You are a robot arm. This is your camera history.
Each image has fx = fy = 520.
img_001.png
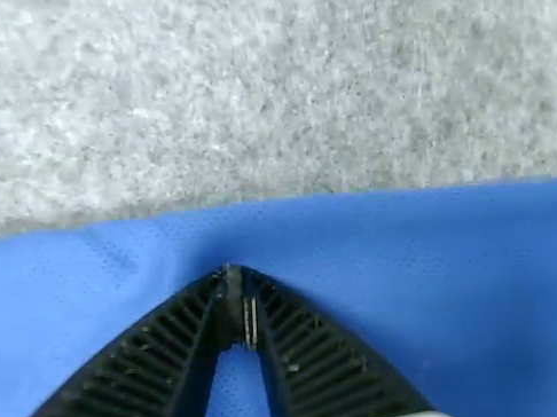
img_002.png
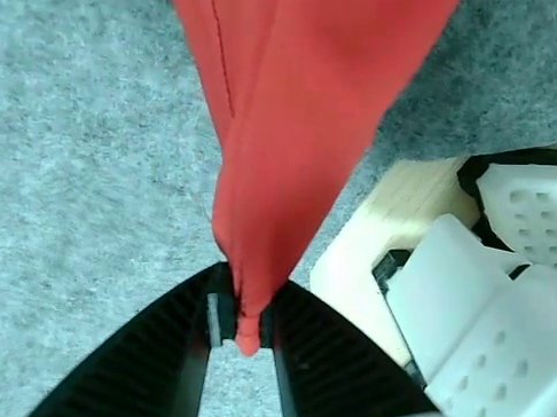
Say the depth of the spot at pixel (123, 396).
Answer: 8.8 cm or so.
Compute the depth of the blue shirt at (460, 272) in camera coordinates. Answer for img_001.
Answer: I'd estimate 12.7 cm.
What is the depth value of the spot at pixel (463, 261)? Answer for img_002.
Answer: I'd estimate 16.1 cm.
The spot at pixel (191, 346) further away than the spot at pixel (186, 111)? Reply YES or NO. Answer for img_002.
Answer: NO
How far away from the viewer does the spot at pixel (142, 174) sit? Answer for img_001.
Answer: 12.5 cm or so.
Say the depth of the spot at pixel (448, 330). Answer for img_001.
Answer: I'd estimate 12.8 cm.
